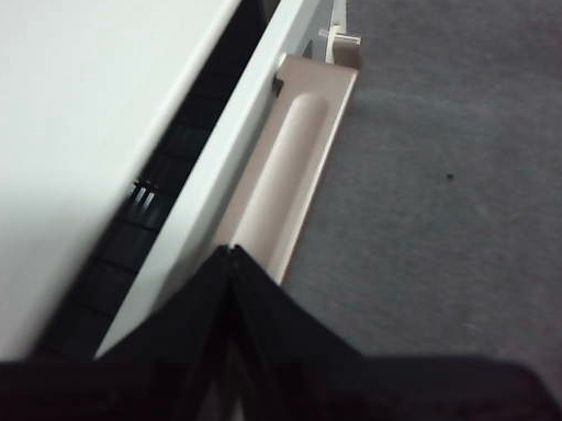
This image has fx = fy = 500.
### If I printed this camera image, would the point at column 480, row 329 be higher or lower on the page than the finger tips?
Lower

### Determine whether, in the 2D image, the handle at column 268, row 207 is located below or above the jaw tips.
Above

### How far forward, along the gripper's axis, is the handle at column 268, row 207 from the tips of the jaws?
About 20 millimetres

